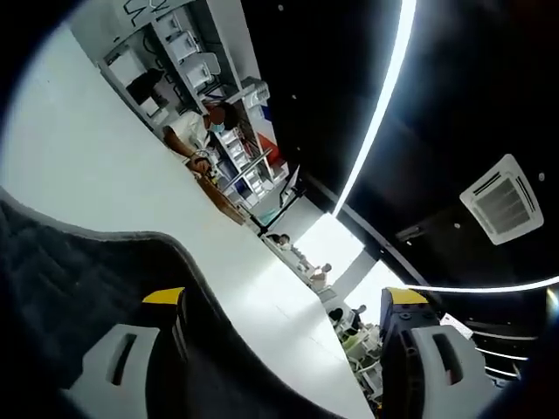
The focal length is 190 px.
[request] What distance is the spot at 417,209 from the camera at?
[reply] 2.64 meters
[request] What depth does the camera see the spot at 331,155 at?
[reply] 3.32 meters
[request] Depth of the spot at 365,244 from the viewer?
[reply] 4.84 meters
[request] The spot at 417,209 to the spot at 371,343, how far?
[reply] 2.72 meters
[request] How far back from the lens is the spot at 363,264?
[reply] 4.74 meters
